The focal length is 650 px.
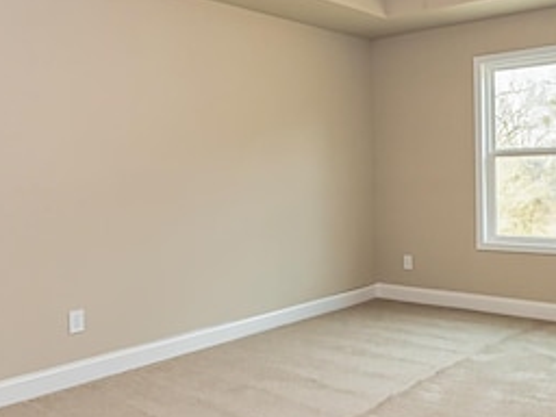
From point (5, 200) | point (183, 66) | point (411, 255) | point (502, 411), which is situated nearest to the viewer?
point (502, 411)

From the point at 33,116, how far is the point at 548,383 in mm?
3262

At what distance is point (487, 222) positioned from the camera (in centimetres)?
531

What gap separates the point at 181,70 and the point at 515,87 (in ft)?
8.60

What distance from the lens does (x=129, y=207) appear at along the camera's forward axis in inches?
173

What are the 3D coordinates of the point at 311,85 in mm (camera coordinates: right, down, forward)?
(312, -1031, 5516)

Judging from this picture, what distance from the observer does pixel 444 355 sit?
4.14 m

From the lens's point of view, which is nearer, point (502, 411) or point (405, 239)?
point (502, 411)

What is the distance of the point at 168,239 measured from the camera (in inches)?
181

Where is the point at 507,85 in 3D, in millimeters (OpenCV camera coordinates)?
(1908, -1025, 5161)

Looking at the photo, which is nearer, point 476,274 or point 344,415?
point 344,415

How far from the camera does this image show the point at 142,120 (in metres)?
4.44

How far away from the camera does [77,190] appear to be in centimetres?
416

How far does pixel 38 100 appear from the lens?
3991 mm

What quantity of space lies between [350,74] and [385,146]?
73 centimetres

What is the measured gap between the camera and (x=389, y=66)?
5.92 m

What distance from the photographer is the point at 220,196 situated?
488 centimetres

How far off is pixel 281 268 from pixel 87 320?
159cm

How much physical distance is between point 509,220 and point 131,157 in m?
2.97

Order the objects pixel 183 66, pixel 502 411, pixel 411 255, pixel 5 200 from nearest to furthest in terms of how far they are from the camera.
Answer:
1. pixel 502 411
2. pixel 5 200
3. pixel 183 66
4. pixel 411 255

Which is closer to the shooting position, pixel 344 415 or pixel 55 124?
pixel 344 415

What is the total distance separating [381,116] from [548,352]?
281cm

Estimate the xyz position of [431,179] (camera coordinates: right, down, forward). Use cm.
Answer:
(138, -26, 567)
